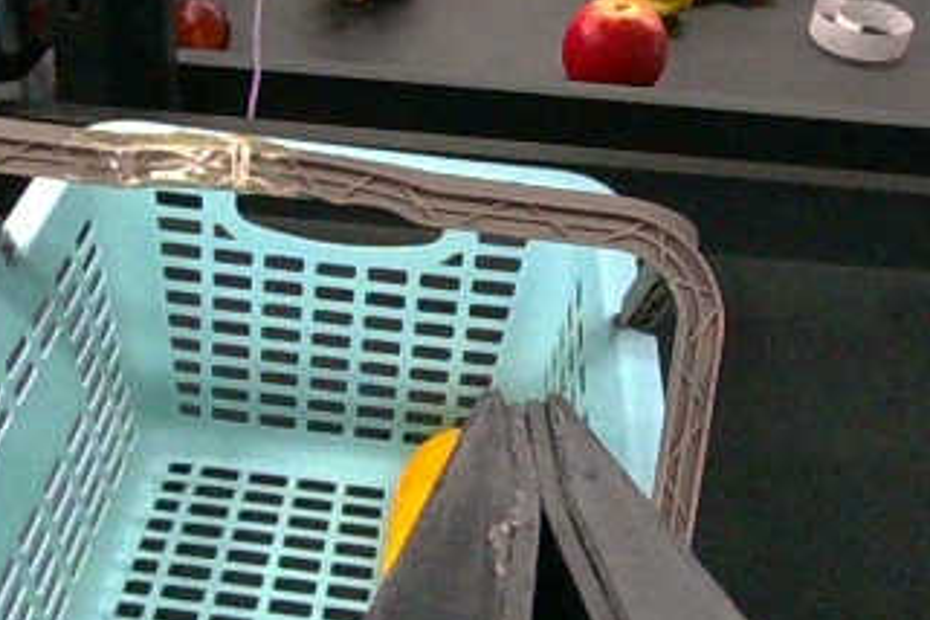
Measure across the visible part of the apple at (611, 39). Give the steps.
Actual span ≈ 9.2 cm
Endpoints: (566, 35), (667, 44)
Span in pixels = √((667 − 566)² + (44 − 35)²) = 101 px
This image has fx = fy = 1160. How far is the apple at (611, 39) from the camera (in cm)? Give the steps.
Depth = focal length × actual span / span in pixels = 1160 × 9.2 / 101 = 105.7 cm
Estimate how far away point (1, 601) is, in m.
0.491
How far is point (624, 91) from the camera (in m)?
0.958
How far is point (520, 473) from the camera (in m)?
0.084
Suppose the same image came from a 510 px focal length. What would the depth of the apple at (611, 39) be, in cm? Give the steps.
Depth = focal length × actual span / span in pixels = 510 × 9.2 / 101 = 46.5 cm
